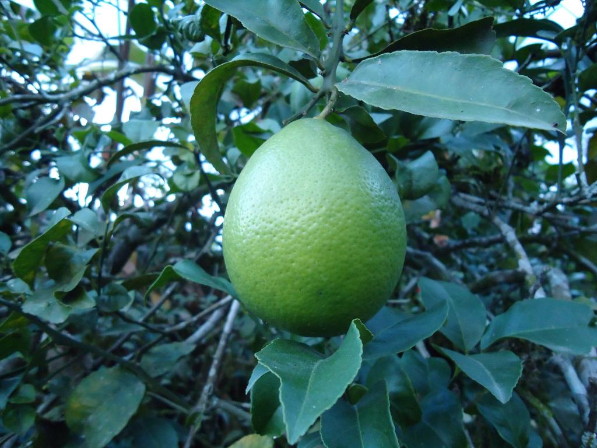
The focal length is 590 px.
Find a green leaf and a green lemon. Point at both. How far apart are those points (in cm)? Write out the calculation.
Green leaf: at (452, 90), depth: about 22.8 cm
Green lemon: at (314, 231), depth: about 22.7 cm
Difference in the image plane: about 7.6 cm
Depth difference = 22.8 - 22.7 = 0.1 cm
Total distance = sqrt(difference in the image plane^2 + depth difference^2) = sqrt(7.6^2 + 0.1^2) = 7.6 cm
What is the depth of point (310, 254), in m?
0.23
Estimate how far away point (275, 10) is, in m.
0.26
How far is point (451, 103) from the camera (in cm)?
22.5
